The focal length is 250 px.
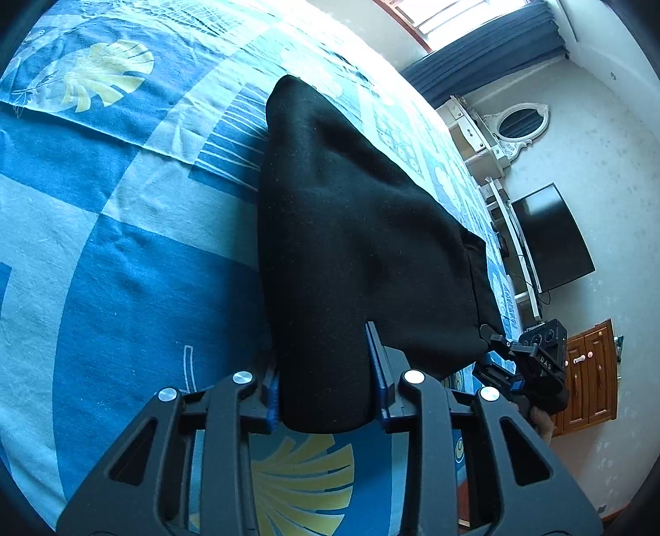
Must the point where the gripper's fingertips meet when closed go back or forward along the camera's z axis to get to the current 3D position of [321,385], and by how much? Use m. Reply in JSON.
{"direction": "back", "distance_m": 0.049}

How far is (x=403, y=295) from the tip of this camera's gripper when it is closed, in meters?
0.059

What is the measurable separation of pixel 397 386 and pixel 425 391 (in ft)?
0.036

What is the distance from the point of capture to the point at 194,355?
0.336 ft

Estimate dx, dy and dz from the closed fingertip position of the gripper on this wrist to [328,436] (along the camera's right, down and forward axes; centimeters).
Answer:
(-0.1, 7.0, 0.0)

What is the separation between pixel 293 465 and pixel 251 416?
80mm

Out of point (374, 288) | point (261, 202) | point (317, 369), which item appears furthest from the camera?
point (374, 288)

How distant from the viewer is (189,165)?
5.24 inches

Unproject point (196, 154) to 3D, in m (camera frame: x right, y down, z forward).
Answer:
(-0.088, -0.074, 0.139)

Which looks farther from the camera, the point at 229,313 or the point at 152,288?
the point at 229,313

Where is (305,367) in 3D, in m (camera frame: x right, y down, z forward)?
(-0.009, 0.036, 0.084)

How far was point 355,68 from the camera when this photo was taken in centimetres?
47.6

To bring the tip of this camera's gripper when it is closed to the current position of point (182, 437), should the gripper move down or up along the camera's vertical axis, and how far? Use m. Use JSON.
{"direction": "down", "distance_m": 0.018}

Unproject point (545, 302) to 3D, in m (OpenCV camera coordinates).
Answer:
(1.707, 0.290, 1.443)

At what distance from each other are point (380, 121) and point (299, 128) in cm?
35.4

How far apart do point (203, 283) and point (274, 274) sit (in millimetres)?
47

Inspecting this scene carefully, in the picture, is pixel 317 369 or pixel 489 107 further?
pixel 489 107

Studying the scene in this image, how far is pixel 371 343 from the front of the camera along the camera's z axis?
101 millimetres

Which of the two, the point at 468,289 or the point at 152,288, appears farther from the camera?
the point at 468,289

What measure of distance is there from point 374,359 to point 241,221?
11.0 cm

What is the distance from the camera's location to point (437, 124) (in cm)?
106.2

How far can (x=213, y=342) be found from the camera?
0.364 feet

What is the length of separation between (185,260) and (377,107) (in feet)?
1.618

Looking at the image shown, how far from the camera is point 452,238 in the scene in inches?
9.27

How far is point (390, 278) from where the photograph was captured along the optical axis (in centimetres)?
15.7

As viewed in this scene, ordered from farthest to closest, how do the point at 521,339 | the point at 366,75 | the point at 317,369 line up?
the point at 366,75 > the point at 521,339 > the point at 317,369

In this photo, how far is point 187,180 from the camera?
13.0cm
